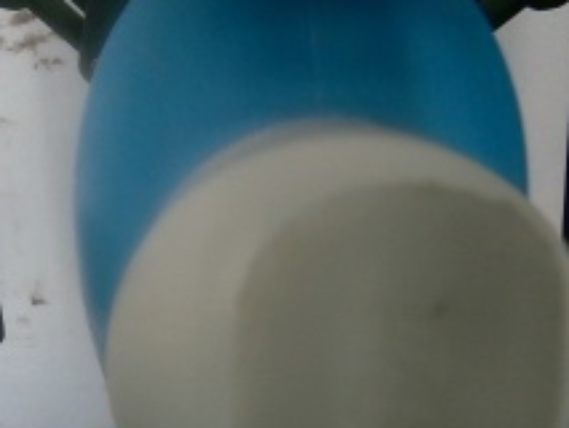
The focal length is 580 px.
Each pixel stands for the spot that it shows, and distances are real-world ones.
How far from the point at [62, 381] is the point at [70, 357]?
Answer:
It comes to 1.5 cm.
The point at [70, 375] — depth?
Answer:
It's about 29.3 cm away.
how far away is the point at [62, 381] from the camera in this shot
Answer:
Estimated at 29.4 cm.
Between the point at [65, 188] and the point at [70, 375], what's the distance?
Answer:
It comes to 10.0 cm.
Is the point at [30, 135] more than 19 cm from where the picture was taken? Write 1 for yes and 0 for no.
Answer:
1
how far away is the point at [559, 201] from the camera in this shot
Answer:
Estimated at 28.6 cm.
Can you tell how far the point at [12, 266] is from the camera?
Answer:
That's 27.5 cm.
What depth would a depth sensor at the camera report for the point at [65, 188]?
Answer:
About 26.7 cm.
